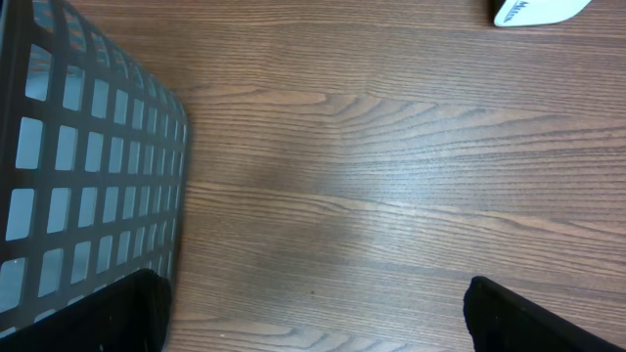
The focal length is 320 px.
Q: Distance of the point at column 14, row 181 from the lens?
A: It's 15.6 centimetres away.
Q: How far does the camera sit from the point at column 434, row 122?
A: Somewhere near 37.4 centimetres.
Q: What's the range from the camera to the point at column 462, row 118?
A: 37.1 centimetres or so.
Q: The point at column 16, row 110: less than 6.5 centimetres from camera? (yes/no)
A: No
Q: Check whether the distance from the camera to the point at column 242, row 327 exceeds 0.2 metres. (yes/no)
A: Yes
